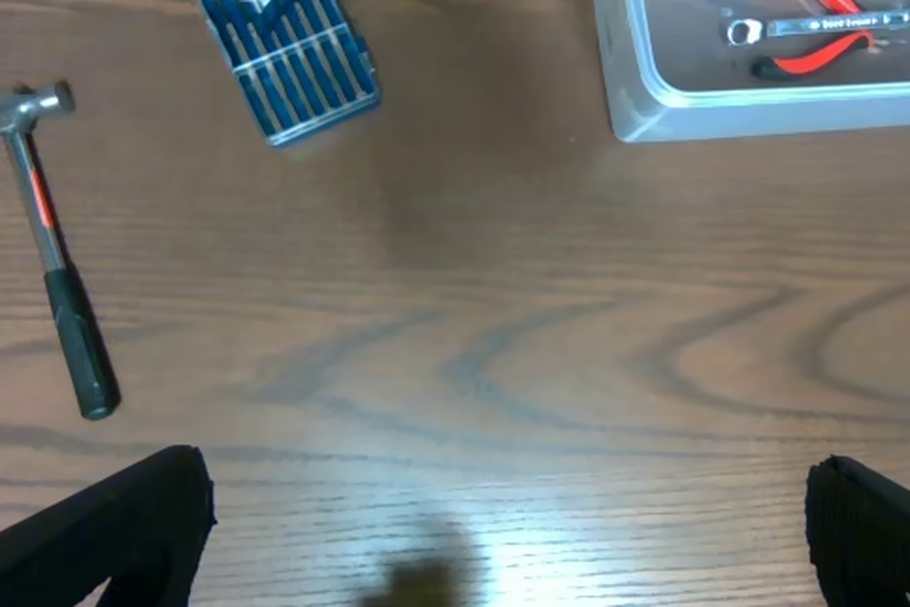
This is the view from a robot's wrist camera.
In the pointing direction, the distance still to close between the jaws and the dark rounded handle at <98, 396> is 18.4 cm.
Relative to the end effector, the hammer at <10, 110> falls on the left.
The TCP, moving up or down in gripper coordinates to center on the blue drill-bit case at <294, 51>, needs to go 3.0 cm up.
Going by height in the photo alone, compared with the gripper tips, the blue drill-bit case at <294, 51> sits higher.
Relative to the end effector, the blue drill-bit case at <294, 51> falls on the left.
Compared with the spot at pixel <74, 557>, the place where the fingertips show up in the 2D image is higher.
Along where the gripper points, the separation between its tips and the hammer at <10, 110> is 26.3 cm.
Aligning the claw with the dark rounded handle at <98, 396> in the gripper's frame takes 21.5 cm left and 12.8 cm down.
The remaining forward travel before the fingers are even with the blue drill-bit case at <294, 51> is 29.3 cm.
